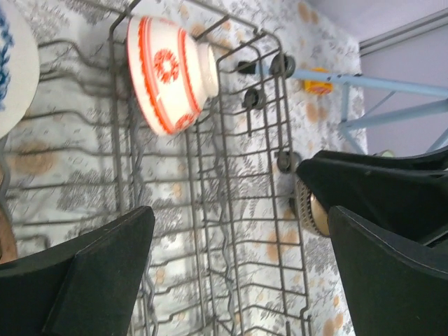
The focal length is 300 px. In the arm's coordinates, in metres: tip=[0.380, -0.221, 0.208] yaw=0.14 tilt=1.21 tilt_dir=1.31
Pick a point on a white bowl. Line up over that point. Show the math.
White bowl: pixel (171, 62)
Where the gripper would land: (96, 214)
Gap right in the picture ≈ 0.015 m
Gap up in the picture ≈ 0.122 m
Picture right, in the arm's axes = (cos(yaw), sin(yaw)) = (cos(0.14), sin(0.14)) = (0.990, 0.140)
Picture up, in the arm's axes = (-sin(yaw), cos(yaw)) = (-0.140, 0.990)
Move = gap right × picture right + gap up × picture up = 0.015 × (0.990, 0.140) + 0.122 × (-0.140, 0.990) = (-0.002, 0.123) m
New position = tip + move = (0.380, -0.221) + (-0.002, 0.123) = (0.378, -0.098) m
Distance to move = √((-0.002)² + 0.123²) = 0.123 m
Already lined up (within 0.02 m)? 0.123 ≥ 0.02, so no
